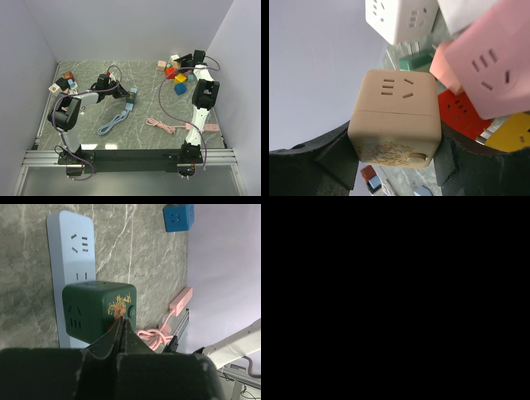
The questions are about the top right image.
**Question:** Work out how far the gripper fingertips are from the red cube at pixel (459, 110). I need it in cm. Tell me briefly.
**Answer:** Measured from the fingertips, the red cube at pixel (459, 110) is 6.7 centimeters away.

**Question:** Work out how far the gripper fingertips are from the beige cube at pixel (393, 118). I need it in cm. Tell me briefly.
**Answer:** Measured from the fingertips, the beige cube at pixel (393, 118) is 5.0 centimeters away.

**Question:** Work out how far the gripper fingertips are from the white cube at pixel (399, 18). I need it in cm. Tell me briefly.
**Answer:** Measured from the fingertips, the white cube at pixel (399, 18) is 9.2 centimeters away.

**Question:** Work out how far the gripper fingertips are from the pink cube at pixel (489, 78). I need it in cm. Tell me briefly.
**Answer:** Measured from the fingertips, the pink cube at pixel (489, 78) is 8.4 centimeters away.

